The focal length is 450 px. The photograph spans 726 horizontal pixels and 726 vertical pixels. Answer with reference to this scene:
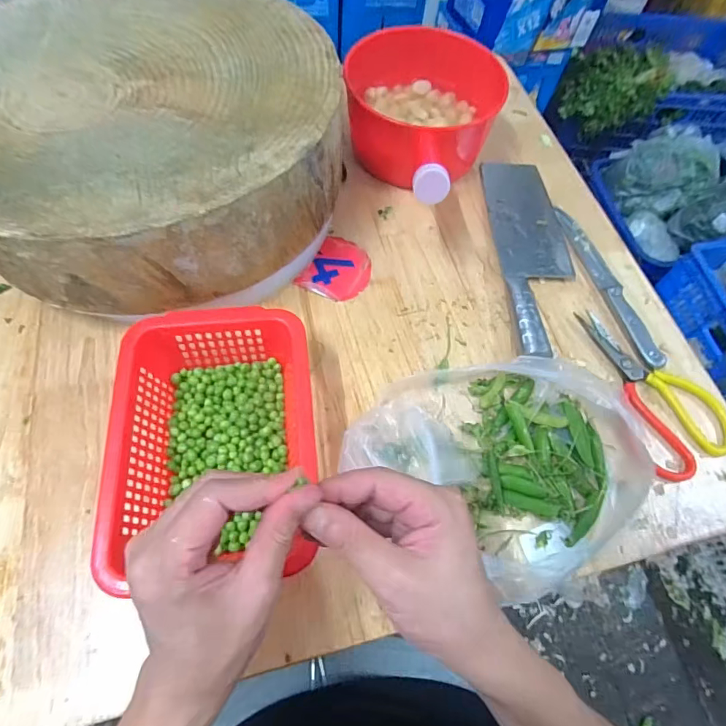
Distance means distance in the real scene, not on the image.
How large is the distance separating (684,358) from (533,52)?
102.5 cm

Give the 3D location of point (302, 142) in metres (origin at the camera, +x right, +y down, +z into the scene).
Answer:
(-0.055, -0.200, 0.406)

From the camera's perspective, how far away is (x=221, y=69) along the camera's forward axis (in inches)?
18.42

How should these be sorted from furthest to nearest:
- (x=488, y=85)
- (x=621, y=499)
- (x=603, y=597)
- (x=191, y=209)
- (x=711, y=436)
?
(x=603, y=597) > (x=488, y=85) > (x=711, y=436) > (x=621, y=499) > (x=191, y=209)

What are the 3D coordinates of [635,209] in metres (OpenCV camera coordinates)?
(0.811, -0.458, 1.338)

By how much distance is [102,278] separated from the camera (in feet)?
1.30

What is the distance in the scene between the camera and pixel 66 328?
485 millimetres

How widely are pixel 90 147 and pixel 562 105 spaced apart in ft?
4.68

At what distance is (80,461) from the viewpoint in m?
0.42

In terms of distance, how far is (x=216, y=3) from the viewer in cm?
51.5

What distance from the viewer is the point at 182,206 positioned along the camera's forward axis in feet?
1.20

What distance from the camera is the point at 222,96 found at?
449 mm

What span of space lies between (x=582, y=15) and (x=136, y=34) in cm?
110.2

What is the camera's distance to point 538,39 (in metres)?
1.12

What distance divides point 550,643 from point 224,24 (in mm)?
1280

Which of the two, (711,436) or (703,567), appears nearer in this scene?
(711,436)

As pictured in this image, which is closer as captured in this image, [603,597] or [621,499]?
[621,499]

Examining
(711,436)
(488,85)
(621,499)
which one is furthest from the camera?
(488,85)

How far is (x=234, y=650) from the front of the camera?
8.99 inches

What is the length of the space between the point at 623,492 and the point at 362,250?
379 mm

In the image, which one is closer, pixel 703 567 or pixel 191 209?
pixel 191 209

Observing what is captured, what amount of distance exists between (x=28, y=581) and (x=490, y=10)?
1.33m

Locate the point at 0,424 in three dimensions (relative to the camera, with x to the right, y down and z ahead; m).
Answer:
(-0.351, 0.060, 0.434)
